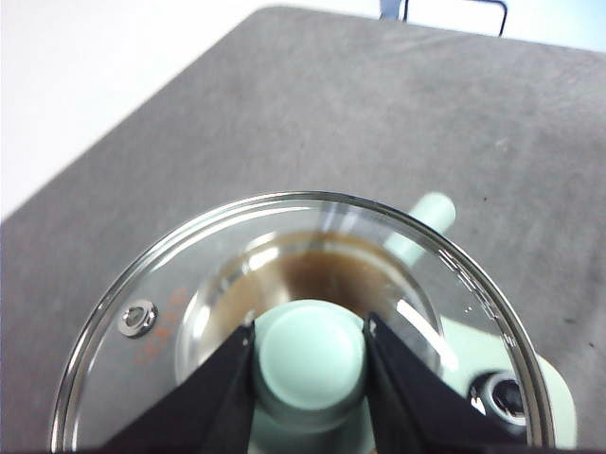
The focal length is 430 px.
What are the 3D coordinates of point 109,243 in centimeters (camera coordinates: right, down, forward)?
(-23.3, 1.9, 50.1)

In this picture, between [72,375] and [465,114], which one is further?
[465,114]

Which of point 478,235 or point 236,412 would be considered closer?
point 236,412

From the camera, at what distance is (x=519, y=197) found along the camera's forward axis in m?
0.494

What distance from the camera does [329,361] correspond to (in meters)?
0.103

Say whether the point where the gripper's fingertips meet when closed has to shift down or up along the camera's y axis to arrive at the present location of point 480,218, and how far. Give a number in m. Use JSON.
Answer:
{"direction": "up", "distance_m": 0.039}

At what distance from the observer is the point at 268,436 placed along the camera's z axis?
11.1cm

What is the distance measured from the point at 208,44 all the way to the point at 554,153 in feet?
1.986

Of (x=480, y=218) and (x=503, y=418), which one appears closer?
(x=503, y=418)

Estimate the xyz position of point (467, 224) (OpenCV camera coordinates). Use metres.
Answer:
(0.173, -0.003, 0.475)

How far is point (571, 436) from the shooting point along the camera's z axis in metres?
0.282

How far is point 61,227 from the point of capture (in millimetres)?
524

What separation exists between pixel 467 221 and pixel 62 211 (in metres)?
0.490

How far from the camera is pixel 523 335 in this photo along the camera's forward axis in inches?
5.94

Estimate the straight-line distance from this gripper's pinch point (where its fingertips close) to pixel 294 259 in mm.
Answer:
52

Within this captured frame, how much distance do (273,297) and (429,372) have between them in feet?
0.283

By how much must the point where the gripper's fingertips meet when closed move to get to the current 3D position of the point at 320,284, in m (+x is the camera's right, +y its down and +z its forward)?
(0.003, -0.007, 0.045)

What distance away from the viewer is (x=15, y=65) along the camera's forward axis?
0.495m

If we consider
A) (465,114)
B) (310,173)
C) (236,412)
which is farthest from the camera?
(465,114)

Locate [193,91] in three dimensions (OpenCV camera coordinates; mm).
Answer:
(-189, -221, 700)

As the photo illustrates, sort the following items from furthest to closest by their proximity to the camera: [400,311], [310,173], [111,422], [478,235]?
[310,173] > [478,235] > [400,311] > [111,422]

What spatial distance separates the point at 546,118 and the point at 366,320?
57.8 cm

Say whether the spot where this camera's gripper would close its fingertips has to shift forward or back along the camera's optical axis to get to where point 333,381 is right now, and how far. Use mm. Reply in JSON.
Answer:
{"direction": "back", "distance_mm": 23}

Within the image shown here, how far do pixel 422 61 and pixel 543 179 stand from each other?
0.992ft

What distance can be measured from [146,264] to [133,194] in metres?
0.420

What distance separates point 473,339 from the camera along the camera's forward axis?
0.329 meters

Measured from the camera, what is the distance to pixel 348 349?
0.105 meters
